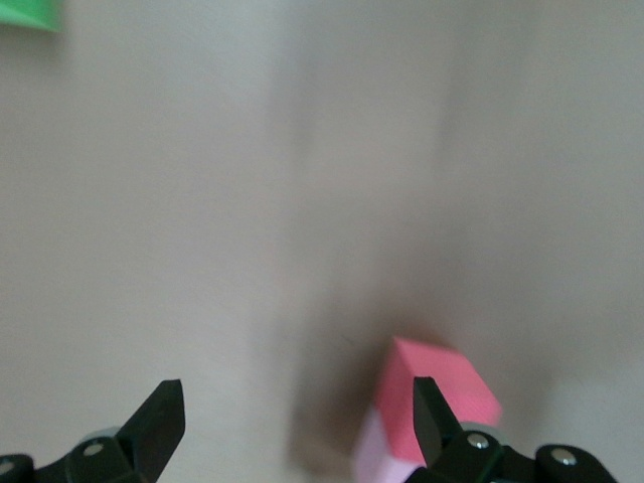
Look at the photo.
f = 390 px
- Operator question: how far should I jog the arm left/right and up/down to center on the red block at pixel (465,391) (inches)?
= right 4.1 and down 1.9
- what's the forward distance to the red block at pixel (465,391) from the fingertips along the gripper's axis
Report lengths in inches.
= 3.4
